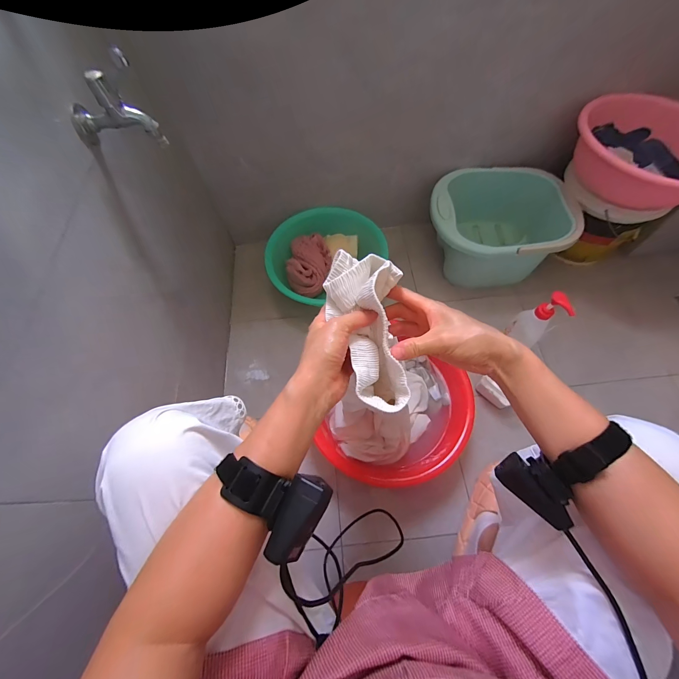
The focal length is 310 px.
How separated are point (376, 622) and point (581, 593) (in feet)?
0.672

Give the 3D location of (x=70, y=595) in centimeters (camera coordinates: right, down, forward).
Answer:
(-29.4, 28.0, 33.4)

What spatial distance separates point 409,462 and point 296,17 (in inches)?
39.61

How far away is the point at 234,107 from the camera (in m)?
0.746

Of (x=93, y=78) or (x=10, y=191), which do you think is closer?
(x=10, y=191)

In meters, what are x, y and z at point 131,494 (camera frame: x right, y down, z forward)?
(-0.191, 0.142, 0.280)

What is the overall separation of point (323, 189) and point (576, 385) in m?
0.932

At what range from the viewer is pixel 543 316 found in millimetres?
692

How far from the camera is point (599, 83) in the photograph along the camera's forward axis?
76.6cm

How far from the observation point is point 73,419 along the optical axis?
38.0cm

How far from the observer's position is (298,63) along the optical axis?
727 millimetres

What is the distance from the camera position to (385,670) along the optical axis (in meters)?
0.289

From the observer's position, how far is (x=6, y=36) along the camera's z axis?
0.342 m

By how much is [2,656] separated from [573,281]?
4.237 feet

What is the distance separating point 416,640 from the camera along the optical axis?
31.2 cm

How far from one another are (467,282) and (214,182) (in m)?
0.803

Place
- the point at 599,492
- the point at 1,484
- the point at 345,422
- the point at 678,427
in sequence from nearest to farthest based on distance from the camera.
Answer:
the point at 599,492 → the point at 1,484 → the point at 345,422 → the point at 678,427

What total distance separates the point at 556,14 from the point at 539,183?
350 millimetres

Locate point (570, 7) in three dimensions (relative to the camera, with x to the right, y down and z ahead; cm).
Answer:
(49.9, -71.7, 66.0)

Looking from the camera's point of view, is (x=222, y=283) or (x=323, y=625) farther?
(x=222, y=283)

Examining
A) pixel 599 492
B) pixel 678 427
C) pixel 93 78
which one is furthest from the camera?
pixel 678 427

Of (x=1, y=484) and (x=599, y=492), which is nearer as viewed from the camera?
(x=599, y=492)

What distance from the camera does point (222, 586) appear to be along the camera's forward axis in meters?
0.242
